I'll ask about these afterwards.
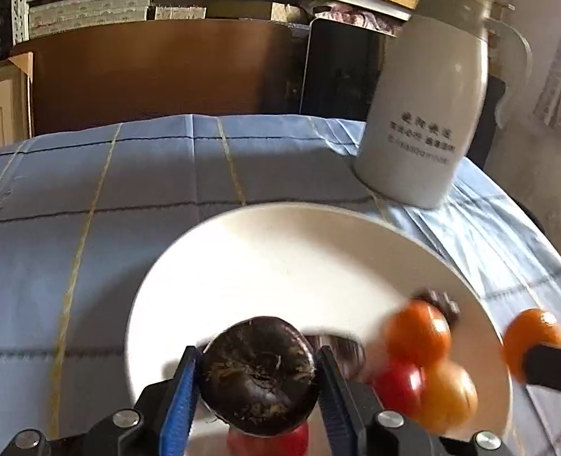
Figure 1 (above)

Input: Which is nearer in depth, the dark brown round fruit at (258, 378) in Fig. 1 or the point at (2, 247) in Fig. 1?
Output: the dark brown round fruit at (258, 378) in Fig. 1
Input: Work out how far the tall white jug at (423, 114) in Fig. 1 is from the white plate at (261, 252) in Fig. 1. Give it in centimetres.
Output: 25 centimeters
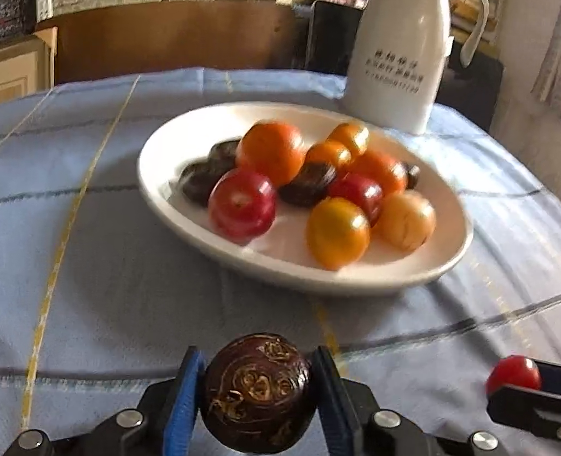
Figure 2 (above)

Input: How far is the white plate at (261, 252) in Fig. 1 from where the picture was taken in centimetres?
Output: 27 centimeters
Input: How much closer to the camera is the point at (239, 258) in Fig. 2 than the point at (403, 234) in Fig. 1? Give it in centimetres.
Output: 13 centimeters
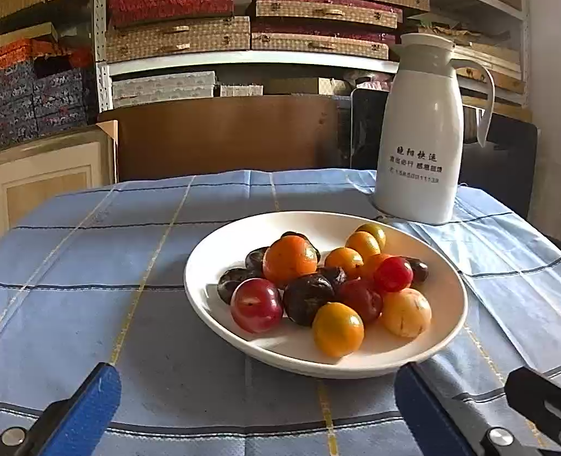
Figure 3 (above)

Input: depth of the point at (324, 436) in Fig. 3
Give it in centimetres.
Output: 18 centimeters
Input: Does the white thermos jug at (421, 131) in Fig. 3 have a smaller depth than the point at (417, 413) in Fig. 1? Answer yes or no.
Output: no
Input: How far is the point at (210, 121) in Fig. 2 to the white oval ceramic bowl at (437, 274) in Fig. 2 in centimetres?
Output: 24 centimeters
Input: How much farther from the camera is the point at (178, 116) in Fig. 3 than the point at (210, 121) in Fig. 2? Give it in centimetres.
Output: 86 centimeters
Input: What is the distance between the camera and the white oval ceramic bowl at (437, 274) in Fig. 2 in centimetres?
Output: 17 centimeters
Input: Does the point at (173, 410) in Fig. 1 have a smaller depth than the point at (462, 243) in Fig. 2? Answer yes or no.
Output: yes
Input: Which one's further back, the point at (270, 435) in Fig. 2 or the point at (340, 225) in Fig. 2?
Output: the point at (340, 225) in Fig. 2
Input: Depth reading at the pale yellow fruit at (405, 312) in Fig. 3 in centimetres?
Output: 24 centimeters
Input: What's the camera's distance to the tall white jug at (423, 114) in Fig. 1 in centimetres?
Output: 35 centimeters
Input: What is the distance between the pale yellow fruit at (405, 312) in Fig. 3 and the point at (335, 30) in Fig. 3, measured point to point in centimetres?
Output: 126 centimeters
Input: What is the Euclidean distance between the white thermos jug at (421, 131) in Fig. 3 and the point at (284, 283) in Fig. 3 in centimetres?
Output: 34 centimeters
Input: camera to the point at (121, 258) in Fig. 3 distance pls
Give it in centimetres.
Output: 38 centimeters
